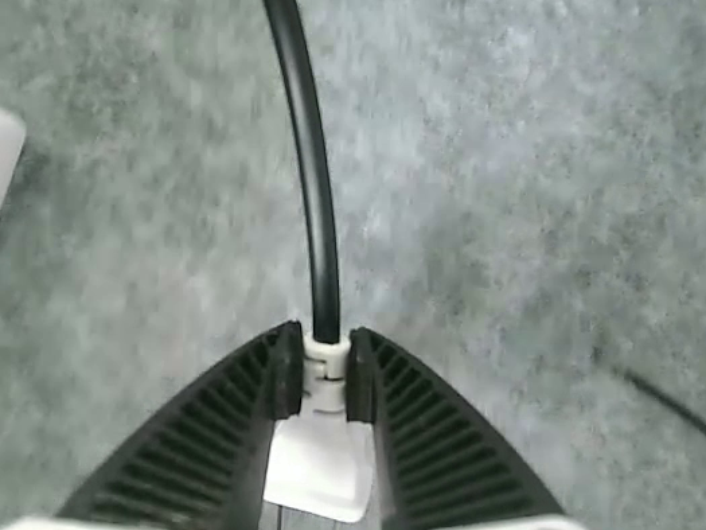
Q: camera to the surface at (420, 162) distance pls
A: I'd estimate 0.176m.
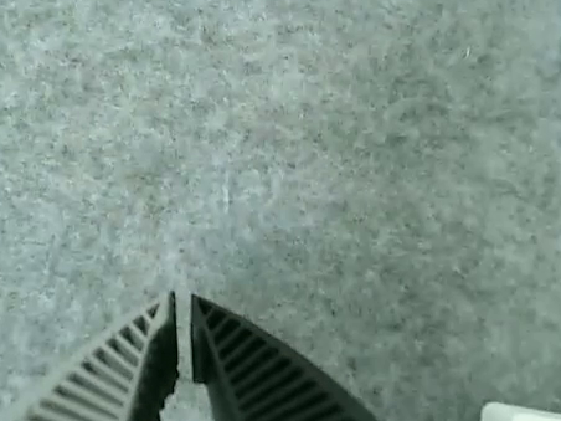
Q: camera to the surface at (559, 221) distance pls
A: I'd estimate 0.182m.
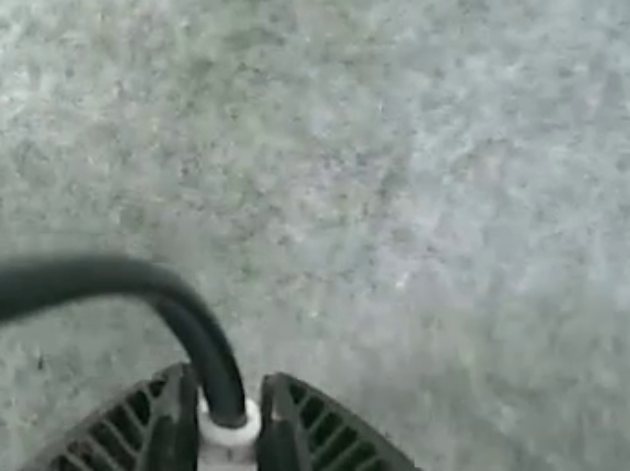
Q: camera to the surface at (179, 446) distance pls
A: I'd estimate 0.116m.
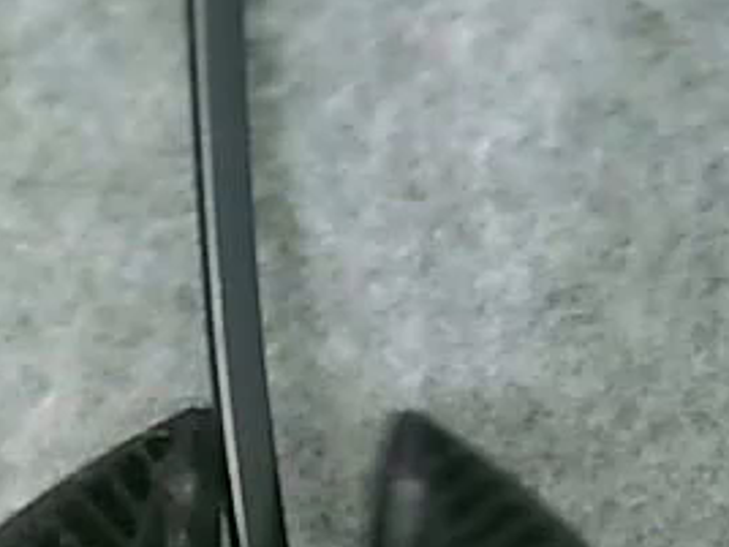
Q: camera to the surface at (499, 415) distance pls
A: I'd estimate 0.151m.
